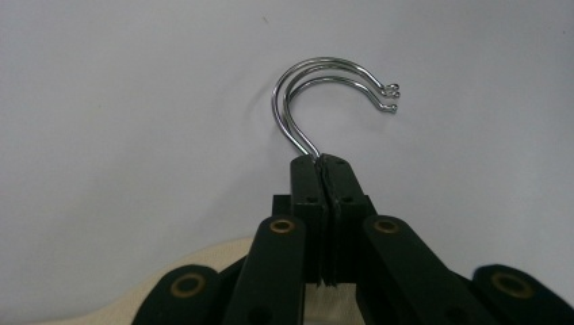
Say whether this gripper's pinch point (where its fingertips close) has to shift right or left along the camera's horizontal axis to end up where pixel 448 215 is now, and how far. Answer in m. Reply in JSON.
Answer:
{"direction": "right", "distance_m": 0.056}

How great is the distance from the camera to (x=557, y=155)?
13.2 cm

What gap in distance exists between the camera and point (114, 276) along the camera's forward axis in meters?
0.105

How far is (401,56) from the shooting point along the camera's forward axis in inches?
6.07

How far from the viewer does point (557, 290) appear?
10.5cm

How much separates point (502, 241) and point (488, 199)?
0.057 ft

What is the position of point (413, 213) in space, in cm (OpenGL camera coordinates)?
(5.1, -2.1, -11.9)

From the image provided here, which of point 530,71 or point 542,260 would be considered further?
point 530,71

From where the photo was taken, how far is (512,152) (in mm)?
132

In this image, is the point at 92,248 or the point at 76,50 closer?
the point at 92,248

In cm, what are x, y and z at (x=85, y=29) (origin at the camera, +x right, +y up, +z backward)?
(-10.7, 7.1, -15.5)

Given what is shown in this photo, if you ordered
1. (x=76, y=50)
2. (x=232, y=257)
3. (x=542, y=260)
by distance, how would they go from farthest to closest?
(x=76, y=50) → (x=542, y=260) → (x=232, y=257)

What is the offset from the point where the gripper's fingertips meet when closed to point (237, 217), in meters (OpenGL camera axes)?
(-0.029, -0.014, -0.002)

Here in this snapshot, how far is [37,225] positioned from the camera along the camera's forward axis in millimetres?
112

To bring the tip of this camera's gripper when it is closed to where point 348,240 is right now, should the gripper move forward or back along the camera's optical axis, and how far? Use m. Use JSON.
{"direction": "back", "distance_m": 0.038}

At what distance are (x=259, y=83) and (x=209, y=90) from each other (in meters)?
0.024

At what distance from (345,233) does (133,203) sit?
8.7 cm

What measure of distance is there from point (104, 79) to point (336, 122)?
0.372ft

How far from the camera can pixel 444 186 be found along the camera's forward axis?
0.408 ft

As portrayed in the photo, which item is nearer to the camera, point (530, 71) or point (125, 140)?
point (125, 140)

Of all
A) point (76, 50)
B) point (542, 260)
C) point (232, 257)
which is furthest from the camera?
point (76, 50)

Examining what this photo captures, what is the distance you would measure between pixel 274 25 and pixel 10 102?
0.433 feet

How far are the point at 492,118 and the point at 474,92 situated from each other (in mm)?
16

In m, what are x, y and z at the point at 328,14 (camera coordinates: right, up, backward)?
(0.023, 0.084, -0.166)

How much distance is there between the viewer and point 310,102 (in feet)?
0.459

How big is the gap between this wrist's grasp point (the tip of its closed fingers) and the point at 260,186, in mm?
22

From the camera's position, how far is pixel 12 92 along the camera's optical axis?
0.447 feet
